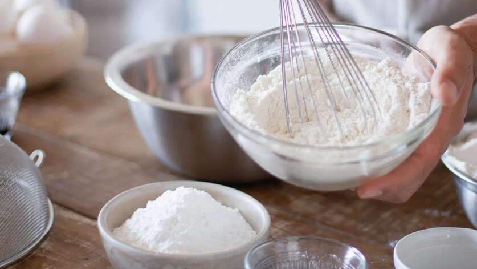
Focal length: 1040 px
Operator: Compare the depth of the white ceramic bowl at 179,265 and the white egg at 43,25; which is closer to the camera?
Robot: white ceramic bowl
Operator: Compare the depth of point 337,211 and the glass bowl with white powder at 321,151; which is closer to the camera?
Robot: glass bowl with white powder at 321,151
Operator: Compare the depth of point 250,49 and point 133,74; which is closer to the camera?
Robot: point 250,49
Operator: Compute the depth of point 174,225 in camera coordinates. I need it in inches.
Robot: 32.5
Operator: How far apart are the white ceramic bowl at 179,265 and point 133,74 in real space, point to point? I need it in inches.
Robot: 14.0
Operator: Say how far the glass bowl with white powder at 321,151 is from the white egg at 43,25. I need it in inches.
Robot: 23.0
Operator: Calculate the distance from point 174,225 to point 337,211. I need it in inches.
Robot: 8.0
